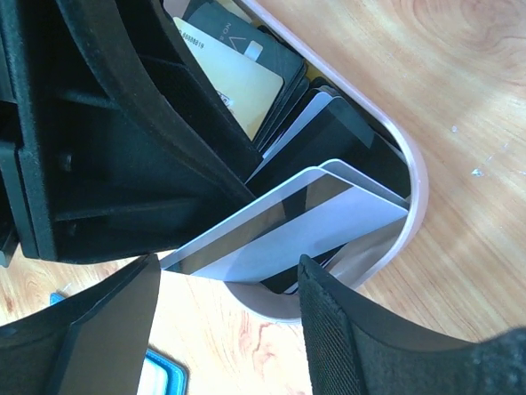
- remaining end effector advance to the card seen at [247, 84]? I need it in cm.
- ~8.6 centimetres
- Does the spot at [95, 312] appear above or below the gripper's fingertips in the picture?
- below
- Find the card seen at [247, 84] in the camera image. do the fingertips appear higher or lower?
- lower
